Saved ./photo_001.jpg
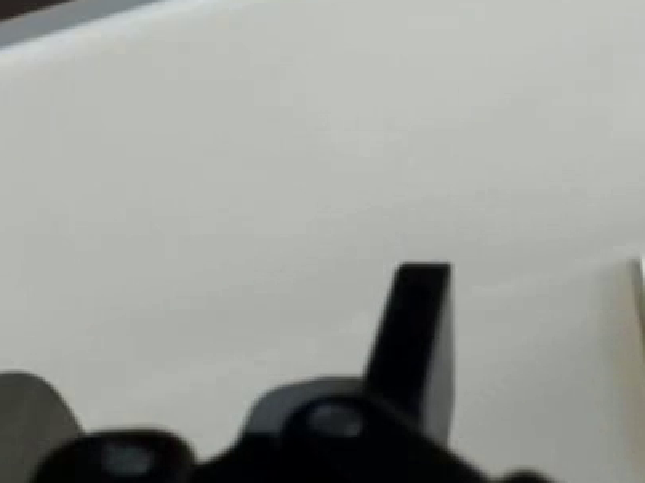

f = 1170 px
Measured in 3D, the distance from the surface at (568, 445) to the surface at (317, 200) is 0.111 meters.
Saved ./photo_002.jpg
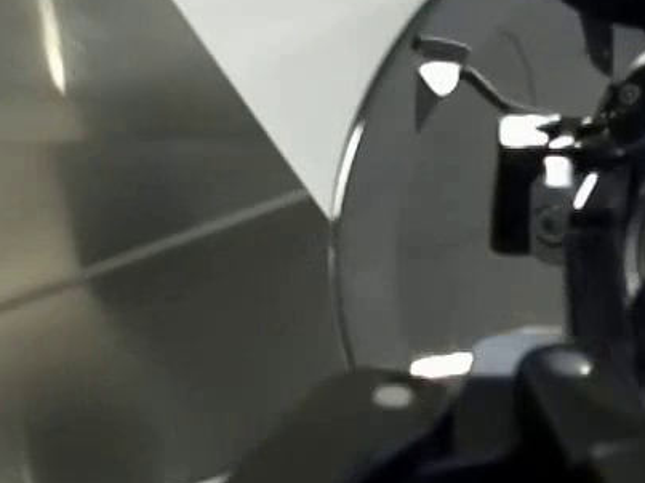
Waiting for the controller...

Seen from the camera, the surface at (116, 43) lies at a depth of 0.501 meters.
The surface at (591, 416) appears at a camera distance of 0.112 meters.
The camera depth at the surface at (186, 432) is 0.699 meters.
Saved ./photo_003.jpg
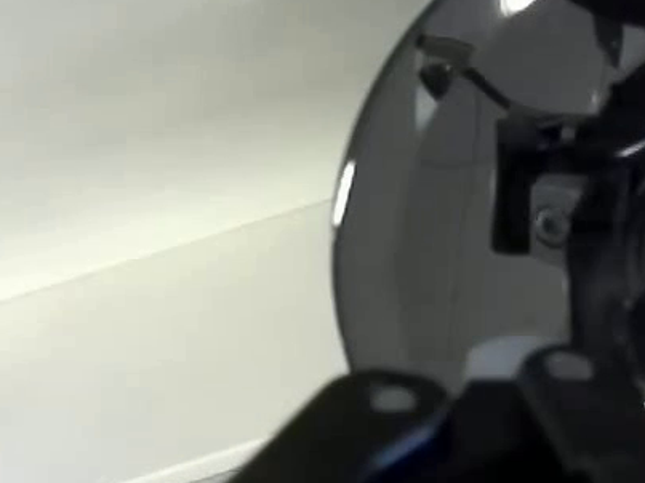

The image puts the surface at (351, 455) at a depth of 0.110 meters.
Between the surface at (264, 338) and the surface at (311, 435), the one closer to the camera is the surface at (311, 435).
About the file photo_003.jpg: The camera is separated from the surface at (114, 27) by 0.417 meters.
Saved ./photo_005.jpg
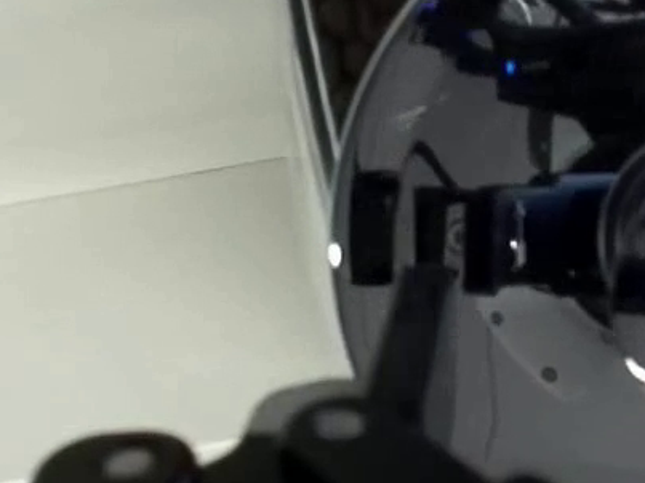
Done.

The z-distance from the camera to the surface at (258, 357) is 0.388 meters.
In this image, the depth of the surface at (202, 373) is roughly 0.390 meters.
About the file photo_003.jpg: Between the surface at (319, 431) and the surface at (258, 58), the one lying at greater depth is the surface at (258, 58).
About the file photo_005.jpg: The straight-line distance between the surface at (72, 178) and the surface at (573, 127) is 0.275 meters.
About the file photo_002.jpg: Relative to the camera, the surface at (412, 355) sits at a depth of 0.194 meters.
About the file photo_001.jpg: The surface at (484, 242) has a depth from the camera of 0.327 meters.
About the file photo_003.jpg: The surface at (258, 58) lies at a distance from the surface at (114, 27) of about 0.053 meters.
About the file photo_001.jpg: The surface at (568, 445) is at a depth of 0.356 meters.
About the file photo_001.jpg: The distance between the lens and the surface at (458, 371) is 0.346 meters.
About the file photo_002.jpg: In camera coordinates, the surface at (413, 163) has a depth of 0.181 meters.
